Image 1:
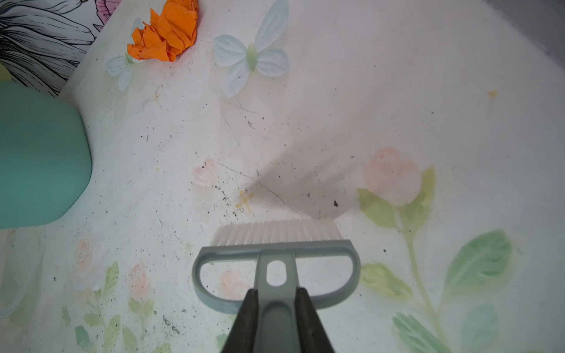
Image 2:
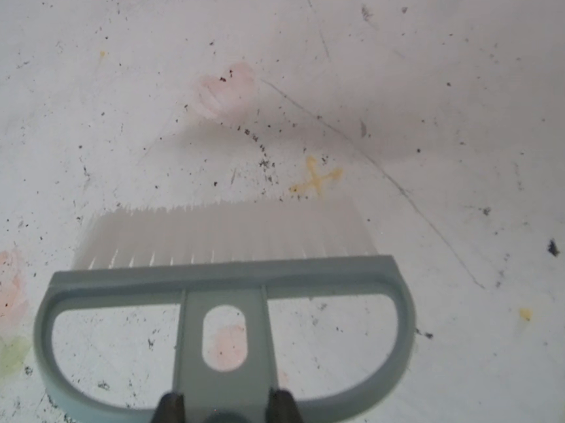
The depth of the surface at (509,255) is 193 mm.
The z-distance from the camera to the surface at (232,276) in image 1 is 216 mm.
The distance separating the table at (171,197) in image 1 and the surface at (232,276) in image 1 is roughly 126 mm.
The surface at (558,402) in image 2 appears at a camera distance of 187 mm.
